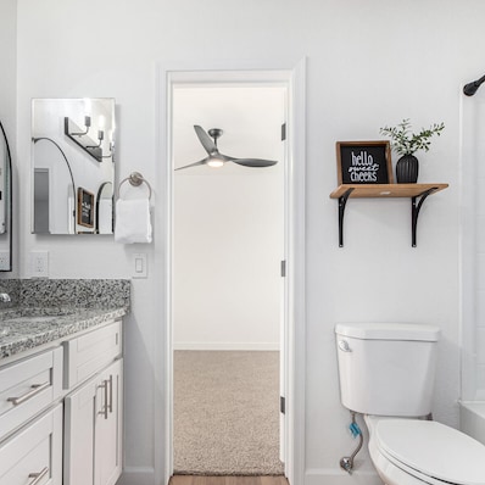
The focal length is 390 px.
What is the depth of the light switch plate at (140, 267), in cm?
191.5
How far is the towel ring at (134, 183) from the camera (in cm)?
190.0
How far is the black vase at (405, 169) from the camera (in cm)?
175.3
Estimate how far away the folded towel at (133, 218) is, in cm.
183.9
